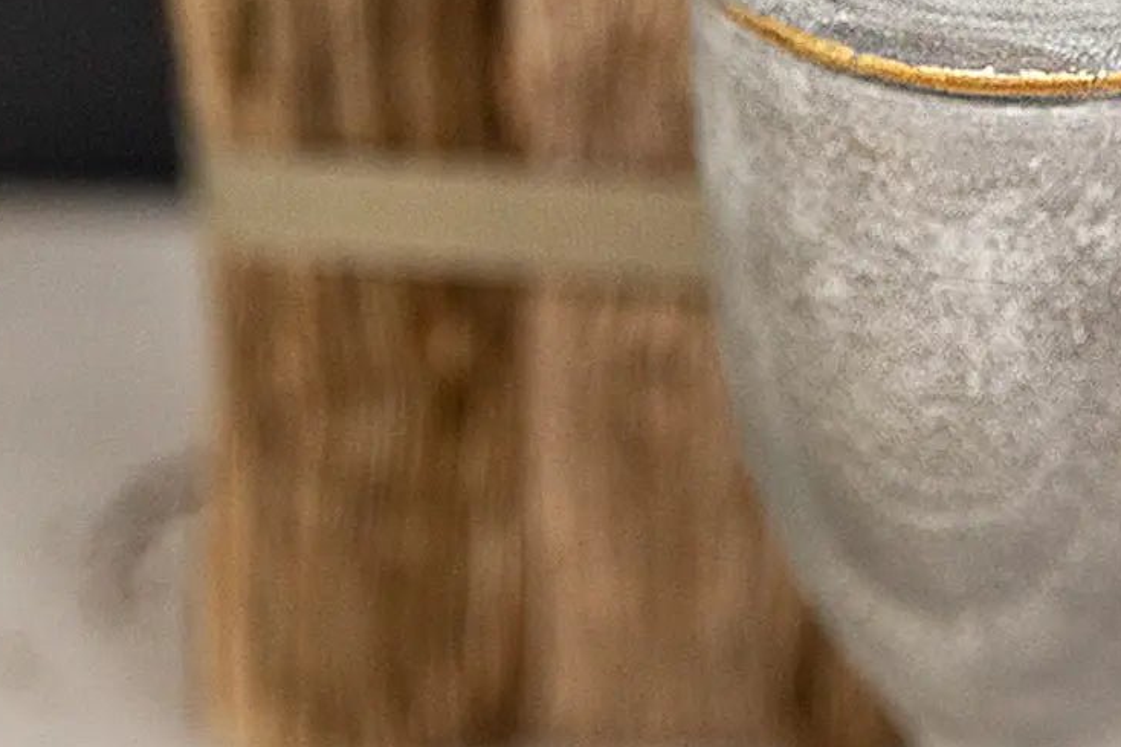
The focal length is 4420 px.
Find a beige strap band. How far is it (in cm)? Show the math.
Position in the image: (452, 214)
Edge pixels: (202, 193), (701, 232)
Span in pixels = sqrt((701 - 202)^2 + (232 - 193)^2) = 501 px
Actual span: about 8.9 cm
Distance from the camera = focal length * actual span / span in pixels = 4420 * 8.9 / 501 = 78.5 cm
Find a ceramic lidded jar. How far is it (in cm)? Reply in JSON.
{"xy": [1034, 168], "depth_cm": 60.9}
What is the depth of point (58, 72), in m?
0.964
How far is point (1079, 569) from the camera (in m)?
0.660
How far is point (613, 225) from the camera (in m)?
0.783
